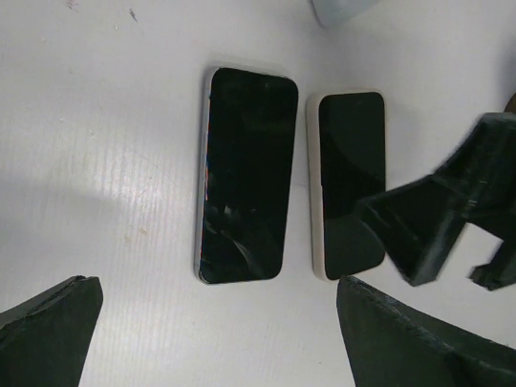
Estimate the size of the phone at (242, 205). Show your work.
Real size ≈ 14.2 cm
Opposite edges: (237, 281), (253, 73)
Apparent size = √((253 − 237)² + (281 − 73)²) = 209 px
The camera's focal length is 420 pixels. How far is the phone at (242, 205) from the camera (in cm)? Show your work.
Depth = focal length × real size ÷ apparent size = 420 × 14.2 ÷ 209 = 28.5 cm
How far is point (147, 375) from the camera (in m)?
0.283
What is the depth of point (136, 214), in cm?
26.0
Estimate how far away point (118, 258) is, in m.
0.260
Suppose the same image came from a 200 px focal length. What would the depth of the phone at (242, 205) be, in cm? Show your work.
Depth = focal length × real size ÷ apparent size = 200 × 14.2 ÷ 209 = 13.6 cm
